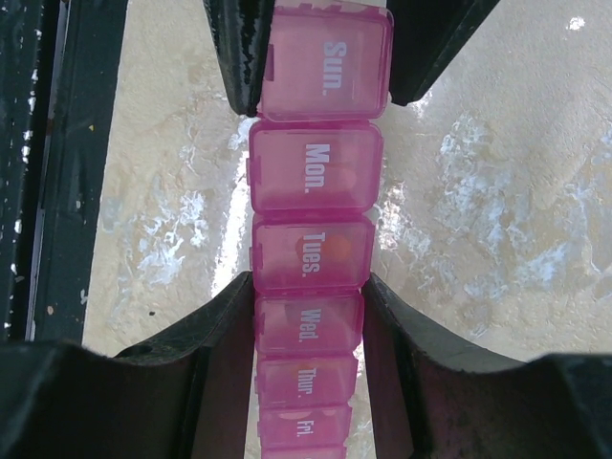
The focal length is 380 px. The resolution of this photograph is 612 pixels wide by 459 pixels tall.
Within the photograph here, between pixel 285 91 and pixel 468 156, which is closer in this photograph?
pixel 285 91

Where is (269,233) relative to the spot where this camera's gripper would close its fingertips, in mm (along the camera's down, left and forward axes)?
(-18, 13, -27)

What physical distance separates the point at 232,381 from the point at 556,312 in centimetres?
17.7

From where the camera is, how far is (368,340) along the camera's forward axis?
0.12m

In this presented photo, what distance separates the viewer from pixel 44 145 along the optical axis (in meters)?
0.20

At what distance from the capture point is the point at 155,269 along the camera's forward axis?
8.10 inches

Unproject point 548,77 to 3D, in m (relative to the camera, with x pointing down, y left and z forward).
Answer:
(-0.078, -0.116, 0.183)

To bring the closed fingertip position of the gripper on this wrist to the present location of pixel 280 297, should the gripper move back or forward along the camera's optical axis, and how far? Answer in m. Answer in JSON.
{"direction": "back", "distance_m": 0.020}

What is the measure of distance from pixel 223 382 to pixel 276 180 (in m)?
0.06

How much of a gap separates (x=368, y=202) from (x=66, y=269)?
19.6cm

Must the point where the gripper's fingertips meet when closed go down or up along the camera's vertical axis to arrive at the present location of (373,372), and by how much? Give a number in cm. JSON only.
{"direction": "down", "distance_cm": 2.4}

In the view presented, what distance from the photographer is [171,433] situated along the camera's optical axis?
0.06 meters

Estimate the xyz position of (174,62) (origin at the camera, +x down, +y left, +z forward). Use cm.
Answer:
(-8.9, 7.2, 19.3)

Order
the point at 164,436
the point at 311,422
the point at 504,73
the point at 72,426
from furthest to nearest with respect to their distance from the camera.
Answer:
1. the point at 504,73
2. the point at 311,422
3. the point at 164,436
4. the point at 72,426

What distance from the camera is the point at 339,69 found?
0.11 m

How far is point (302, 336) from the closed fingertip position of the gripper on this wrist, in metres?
0.02

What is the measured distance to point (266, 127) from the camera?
0.11 meters

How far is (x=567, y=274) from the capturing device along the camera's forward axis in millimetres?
193

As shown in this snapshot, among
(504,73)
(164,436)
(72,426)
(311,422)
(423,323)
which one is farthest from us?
(504,73)

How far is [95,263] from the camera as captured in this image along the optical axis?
0.679 ft

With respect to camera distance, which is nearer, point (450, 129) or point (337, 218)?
point (337, 218)

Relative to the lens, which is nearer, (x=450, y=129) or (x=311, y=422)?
(x=311, y=422)

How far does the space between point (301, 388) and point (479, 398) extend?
105 millimetres

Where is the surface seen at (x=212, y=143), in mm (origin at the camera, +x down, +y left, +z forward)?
(-48, 53, 197)

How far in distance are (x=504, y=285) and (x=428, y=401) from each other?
15.7cm

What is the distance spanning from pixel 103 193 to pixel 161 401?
0.18 metres

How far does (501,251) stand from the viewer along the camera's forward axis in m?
0.19
